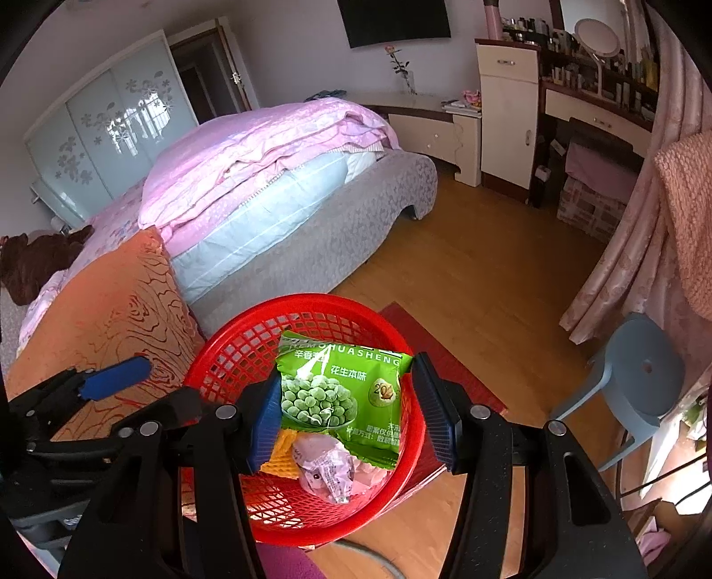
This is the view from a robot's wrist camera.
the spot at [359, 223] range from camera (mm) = 897
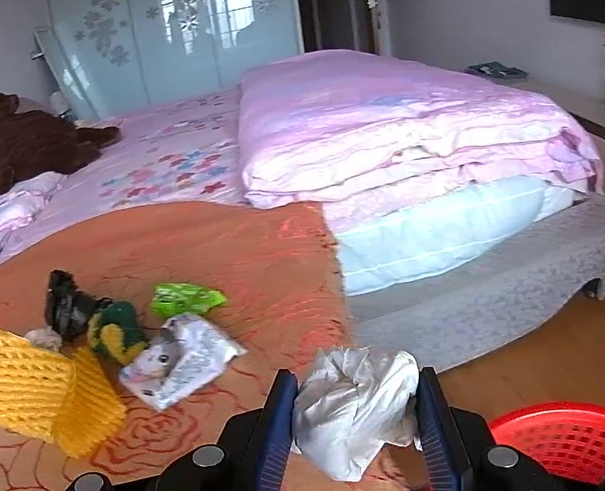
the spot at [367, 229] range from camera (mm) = 783
